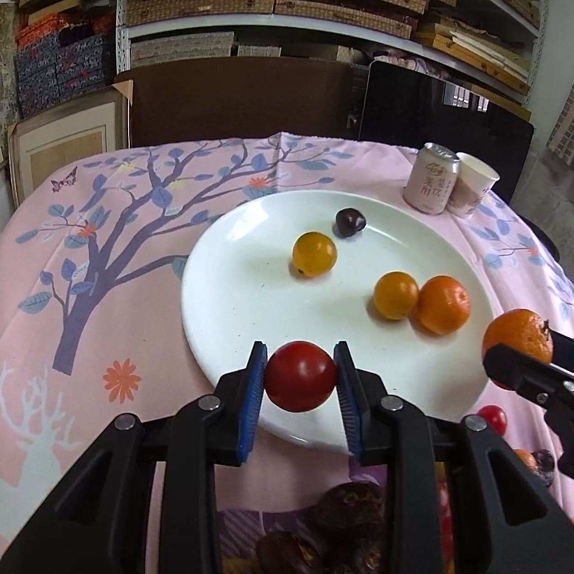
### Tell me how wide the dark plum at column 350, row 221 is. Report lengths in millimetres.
Just about 32 millimetres.

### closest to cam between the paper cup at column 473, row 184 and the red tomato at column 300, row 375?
That's the red tomato.

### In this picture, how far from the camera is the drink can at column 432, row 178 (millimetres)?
It's about 324 millimetres away.

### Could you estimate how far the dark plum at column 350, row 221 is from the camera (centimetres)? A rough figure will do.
Roughly 27 centimetres from the viewpoint.

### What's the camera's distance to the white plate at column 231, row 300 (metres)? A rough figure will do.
Estimated at 0.21 metres.

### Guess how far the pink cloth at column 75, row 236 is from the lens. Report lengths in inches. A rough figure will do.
It's roughly 10 inches from the lens.

